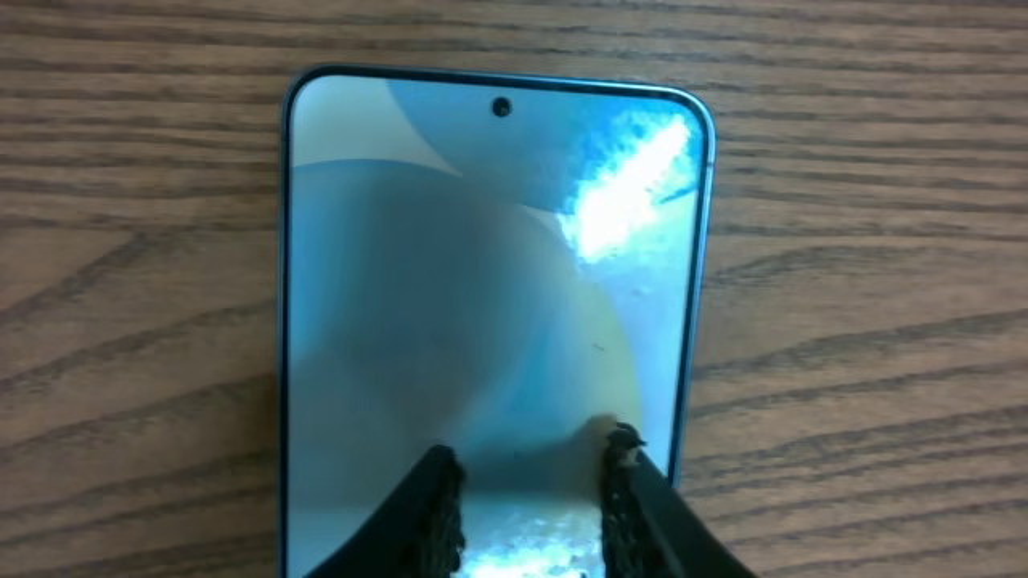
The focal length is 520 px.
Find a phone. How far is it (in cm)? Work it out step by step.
Pixel: (498, 193)
Endpoints: (280, 320), (694, 329)
Apparent size = √((694 − 280)² + (329 − 320)²) = 414 px
Real size ≈ 7.7 cm
Depth = focal length × real size / apparent size = 520 × 7.7 / 414 = 9.7 cm
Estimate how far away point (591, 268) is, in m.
0.094
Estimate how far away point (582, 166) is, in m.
0.091
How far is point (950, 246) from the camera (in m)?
0.104
